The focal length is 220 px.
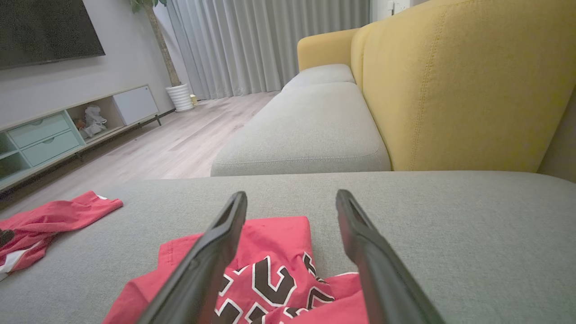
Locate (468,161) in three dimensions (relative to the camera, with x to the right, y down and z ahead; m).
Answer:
(0.409, -0.042, 0.492)

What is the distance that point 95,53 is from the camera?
88.77 inches

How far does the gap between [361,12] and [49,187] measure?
400.1cm

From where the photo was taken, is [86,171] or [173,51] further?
[173,51]

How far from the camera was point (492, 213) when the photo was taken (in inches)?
11.90

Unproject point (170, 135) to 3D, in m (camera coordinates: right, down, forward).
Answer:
(-1.262, -0.482, 2.360)

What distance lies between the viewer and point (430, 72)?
438mm

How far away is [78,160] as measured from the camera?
6.976 ft

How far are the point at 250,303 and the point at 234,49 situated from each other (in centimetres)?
411.7

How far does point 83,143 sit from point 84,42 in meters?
1.13

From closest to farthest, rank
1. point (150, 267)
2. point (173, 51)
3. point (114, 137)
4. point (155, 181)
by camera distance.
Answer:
point (150, 267) → point (155, 181) → point (114, 137) → point (173, 51)

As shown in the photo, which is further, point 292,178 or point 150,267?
point 292,178

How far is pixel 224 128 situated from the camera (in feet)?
7.45

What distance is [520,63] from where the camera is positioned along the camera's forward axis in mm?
380

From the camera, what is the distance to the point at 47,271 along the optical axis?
34.1 cm

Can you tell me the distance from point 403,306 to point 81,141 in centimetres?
265.9

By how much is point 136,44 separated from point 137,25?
0.880ft

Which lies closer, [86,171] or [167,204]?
[167,204]

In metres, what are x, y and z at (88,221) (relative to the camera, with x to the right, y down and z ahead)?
(-0.405, 0.083, 0.436)

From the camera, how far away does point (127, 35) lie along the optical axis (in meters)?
2.69

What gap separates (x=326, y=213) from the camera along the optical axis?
347 millimetres

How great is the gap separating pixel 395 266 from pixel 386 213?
284 millimetres

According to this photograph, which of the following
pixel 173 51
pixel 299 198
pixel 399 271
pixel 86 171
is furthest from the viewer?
pixel 173 51
